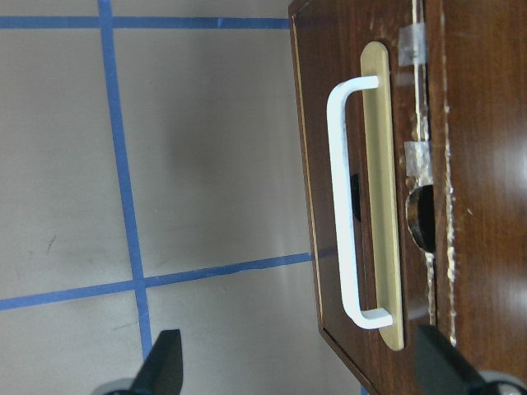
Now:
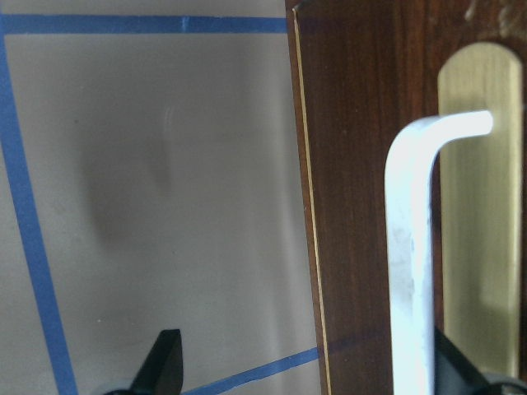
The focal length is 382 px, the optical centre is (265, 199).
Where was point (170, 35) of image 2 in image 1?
[210, 30]
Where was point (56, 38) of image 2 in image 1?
[141, 31]
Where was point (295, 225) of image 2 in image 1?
[289, 163]
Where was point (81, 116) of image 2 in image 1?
[153, 79]
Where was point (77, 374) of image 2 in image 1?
[142, 242]
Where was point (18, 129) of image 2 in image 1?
[117, 85]
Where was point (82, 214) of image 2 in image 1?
[151, 141]
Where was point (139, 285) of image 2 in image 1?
[182, 190]
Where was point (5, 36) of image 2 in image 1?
[113, 29]
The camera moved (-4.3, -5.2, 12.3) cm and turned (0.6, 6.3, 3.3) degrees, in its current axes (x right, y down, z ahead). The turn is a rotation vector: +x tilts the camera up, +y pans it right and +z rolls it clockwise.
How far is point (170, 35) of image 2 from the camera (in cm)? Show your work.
Same point in image 1: (210, 30)
Lens distortion: small
With the camera's turn undone = (210, 30) rotated by (-0.6, -6.3, -3.3) degrees = (157, 36)
Disparity in x = 157 - 170 = -13 px
Pixels from centre = 157 - 265 = -108 px
Depth = (focal length * move right - pixels from centre * move ahead) / disparity = (382 * (-4.3) - (-108) * 12.3) / (-13) = (-1642.6 - (-1328.4)) / (-13) = -314.2 / (-13) = 24.2 cm
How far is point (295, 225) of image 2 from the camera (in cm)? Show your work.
Same point in image 1: (289, 163)
Lens distortion: small
With the camera's turn undone = (289, 163) rotated by (-0.6, -6.3, -3.3) degrees = (245, 167)
Disparity in y = 167 - 225 = -58 px
Pixels from centre = 167 - 199 = -32 px
Depth = (focal length * move down - pixels from centre * move ahead) / disparity = (382 * (-5.2) - (-32) * 12.3) / (-58) = (-1986.4 - (-393.6)) / (-58) = -1592.8 / (-58) = 27.5 cm
